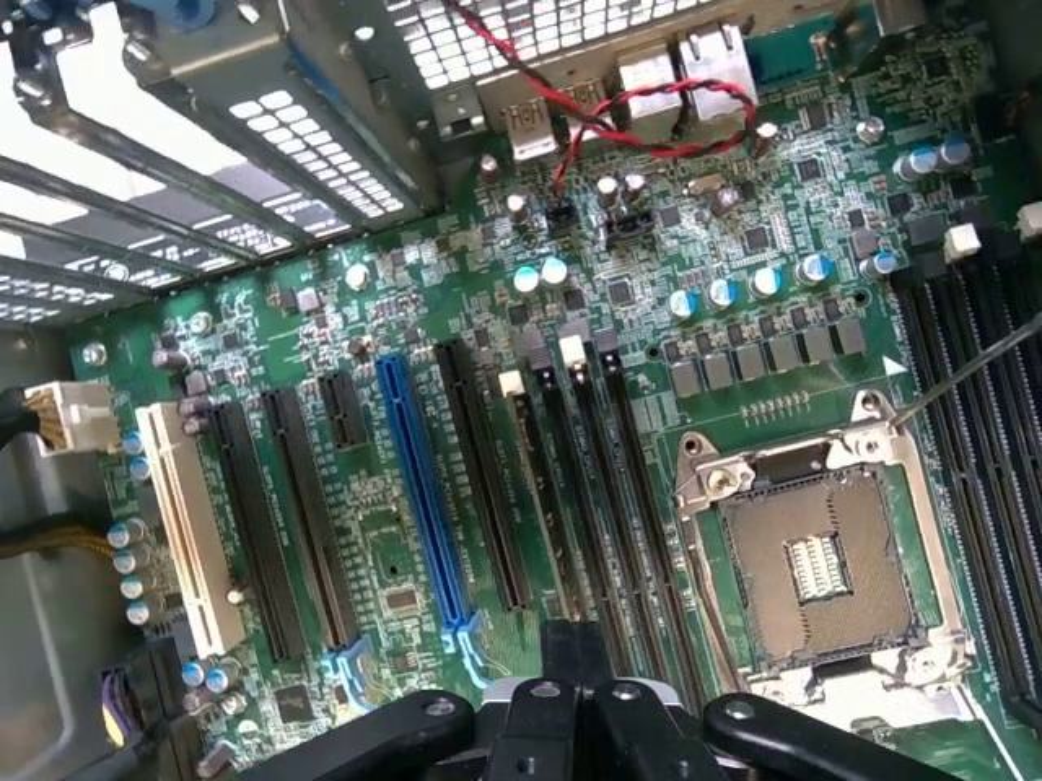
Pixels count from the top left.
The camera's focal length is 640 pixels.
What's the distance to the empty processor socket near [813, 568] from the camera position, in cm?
around 20 cm
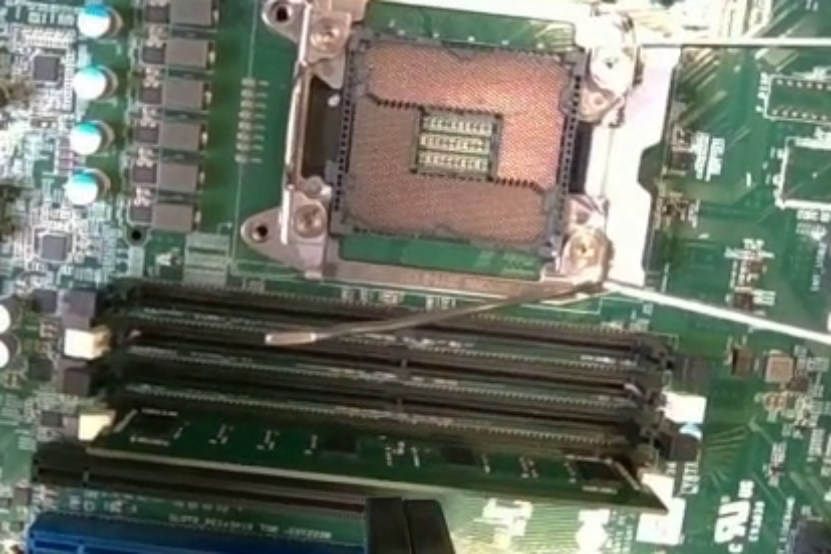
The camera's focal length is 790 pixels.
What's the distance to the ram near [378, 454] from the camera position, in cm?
around 20 cm
